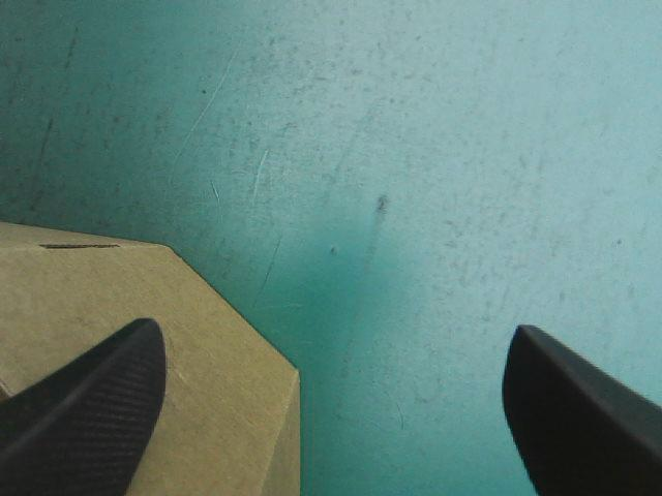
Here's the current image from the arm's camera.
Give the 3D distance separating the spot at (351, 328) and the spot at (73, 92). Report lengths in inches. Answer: 8.1 in
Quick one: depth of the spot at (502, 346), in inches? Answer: 11.2 in
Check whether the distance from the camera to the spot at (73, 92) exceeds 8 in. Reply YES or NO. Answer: YES
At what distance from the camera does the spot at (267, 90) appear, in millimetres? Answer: 289 mm
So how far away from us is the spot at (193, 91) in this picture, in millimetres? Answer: 290 mm
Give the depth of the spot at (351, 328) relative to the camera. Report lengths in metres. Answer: 0.287 m
